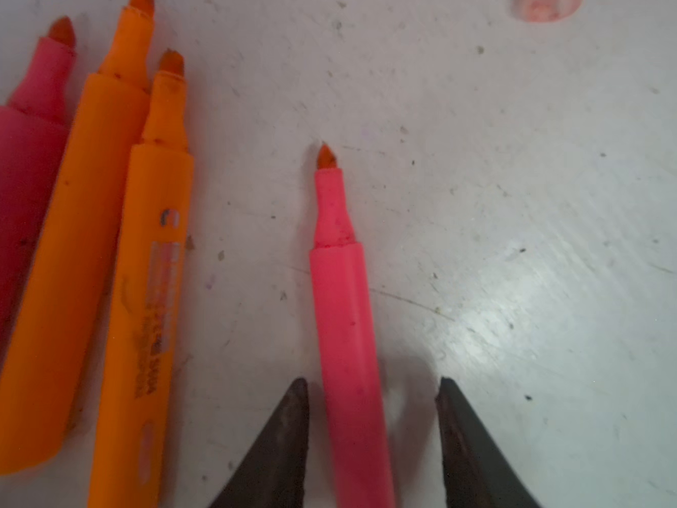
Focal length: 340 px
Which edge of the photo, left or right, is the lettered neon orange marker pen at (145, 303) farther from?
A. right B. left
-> A. right
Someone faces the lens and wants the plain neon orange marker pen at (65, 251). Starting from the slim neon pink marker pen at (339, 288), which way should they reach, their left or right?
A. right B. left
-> A. right
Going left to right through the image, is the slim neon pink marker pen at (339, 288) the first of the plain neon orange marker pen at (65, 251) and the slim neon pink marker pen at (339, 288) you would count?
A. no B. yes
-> A. no
